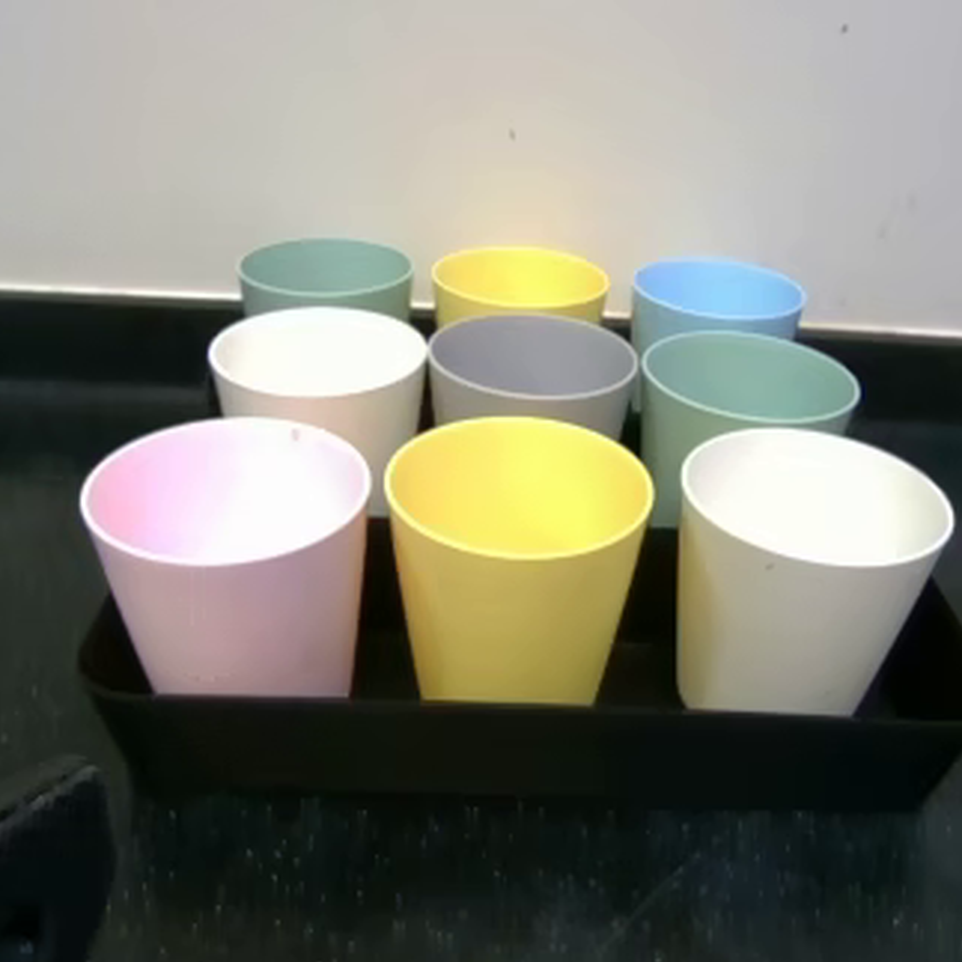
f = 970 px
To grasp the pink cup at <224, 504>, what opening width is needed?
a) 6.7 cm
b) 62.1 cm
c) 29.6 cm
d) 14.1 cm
a) 6.7 cm
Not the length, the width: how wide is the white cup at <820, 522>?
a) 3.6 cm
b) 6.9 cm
b) 6.9 cm
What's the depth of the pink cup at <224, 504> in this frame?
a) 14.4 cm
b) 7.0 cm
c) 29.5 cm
c) 29.5 cm
